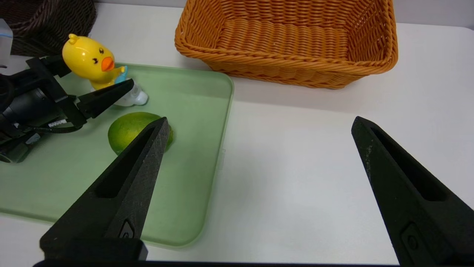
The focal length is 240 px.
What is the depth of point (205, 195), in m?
0.323
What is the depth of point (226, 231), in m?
0.302
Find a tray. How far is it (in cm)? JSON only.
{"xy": [45, 182], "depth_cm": 34.4}
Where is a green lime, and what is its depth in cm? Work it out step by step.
Pixel: (127, 126)
Endpoints: (109, 144), (145, 112)
Apparent size = √((145 − 109)² + (144 − 112)²) = 48 px
True size ≈ 6.0 cm
Distance = focal length × true size / apparent size = 240 × 6.0 / 48 = 30.0 cm
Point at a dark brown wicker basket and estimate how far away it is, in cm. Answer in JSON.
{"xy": [42, 20], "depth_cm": 35.2}
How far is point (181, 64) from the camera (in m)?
0.427
